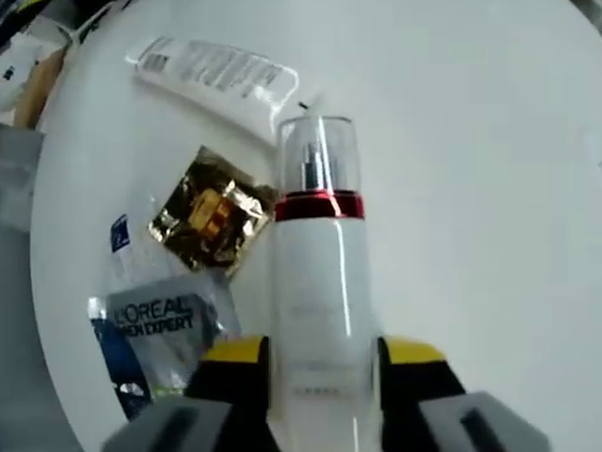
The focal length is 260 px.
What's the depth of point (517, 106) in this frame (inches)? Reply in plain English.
Seen from the camera, point (517, 106) lies at a depth of 5.3in.
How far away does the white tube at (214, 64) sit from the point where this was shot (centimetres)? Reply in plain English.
The z-distance from the camera to the white tube at (214, 64) is 13.9cm.
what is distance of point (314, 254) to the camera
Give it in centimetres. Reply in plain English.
The estimated depth of point (314, 254) from the camera is 9.5cm.
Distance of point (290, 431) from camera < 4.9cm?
Nope.
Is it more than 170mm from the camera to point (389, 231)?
Nope.
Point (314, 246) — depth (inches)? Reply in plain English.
From the lens, point (314, 246) is about 3.8in away.
